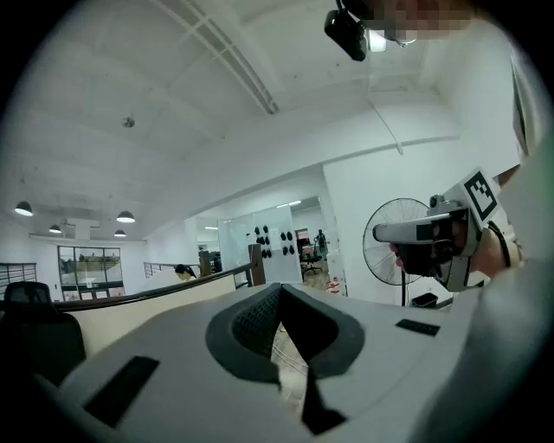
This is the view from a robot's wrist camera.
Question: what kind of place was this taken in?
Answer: It looks like an indoor office or workshop space with white walls and a high white ceiling.

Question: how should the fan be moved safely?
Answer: Switch it off and unplug it first, then lift it by the stand and keep clear of the blades.

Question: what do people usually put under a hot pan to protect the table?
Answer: a trivet

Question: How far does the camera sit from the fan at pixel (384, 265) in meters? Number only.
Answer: 1.04

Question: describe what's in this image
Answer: A fisheye view across a grey surface with black patches and a dark padded opening, with a handheld device bearing a square black-and-white marker on the right and a bright, white-walled room behind.

